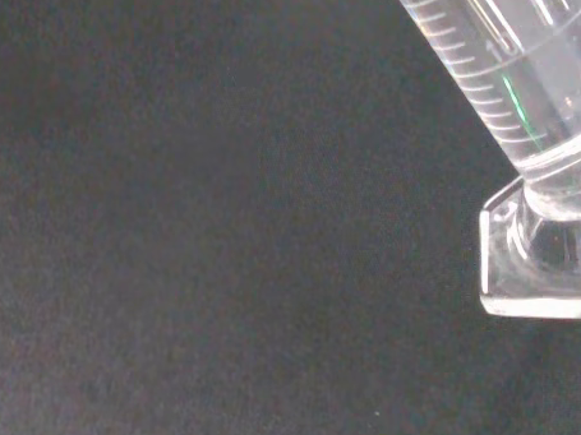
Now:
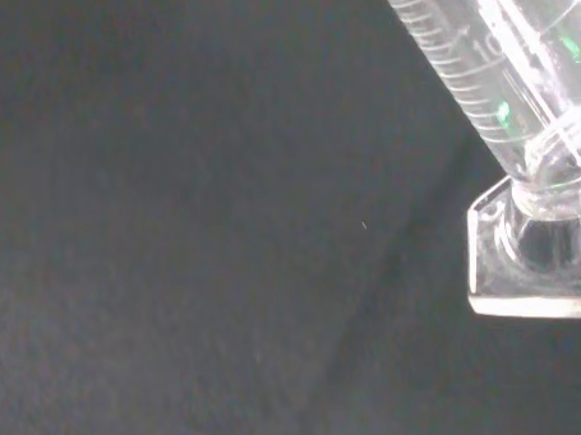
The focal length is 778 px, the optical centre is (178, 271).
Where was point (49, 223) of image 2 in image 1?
[115, 237]
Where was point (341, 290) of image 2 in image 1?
[496, 329]
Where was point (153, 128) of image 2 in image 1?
[244, 121]
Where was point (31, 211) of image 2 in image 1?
[95, 221]
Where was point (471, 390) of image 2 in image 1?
out of view
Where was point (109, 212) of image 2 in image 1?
[187, 223]
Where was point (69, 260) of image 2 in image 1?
[138, 282]
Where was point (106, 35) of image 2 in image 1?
[189, 13]
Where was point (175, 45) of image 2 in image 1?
[272, 21]
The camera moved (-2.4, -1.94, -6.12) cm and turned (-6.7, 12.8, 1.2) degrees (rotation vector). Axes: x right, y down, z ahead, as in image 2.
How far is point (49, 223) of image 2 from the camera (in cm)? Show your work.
In image 1: (115, 237)
Lens distortion: small
With the camera's turn undone = (115, 237) rotated by (6.7, -12.8, -1.2) degrees = (-70, 144)
Shift in x = -70 - 49 = -119 px
Pixels from centre = -70 - 178 = -248 px
Depth = (focal length × move right - pixels from centre × move ahead) / shift = (778 × (-2.4) - (-248) × (-6.12)) / (-119) = (-1867.2 - 1517.76) / (-119) = -3384.96 / (-119) = 28.4 cm
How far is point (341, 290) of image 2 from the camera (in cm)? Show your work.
In image 1: (496, 329)
Lens distortion: small
With the camera's turn undone = (496, 329) rotated by (6.7, -12.8, -1.2) degrees = (307, 232)
Shift in y = 232 - 290 = -58 px
Pixels from centre = 232 - 271 = -39 px
Depth = (focal length × move down - pixels from centre × move ahead) / shift = (778 × (-1.94) - (-39) × (-6.12)) / (-58) = (-1509.32 - 238.68) / (-58) = -1748 / (-58) = 30.1 cm
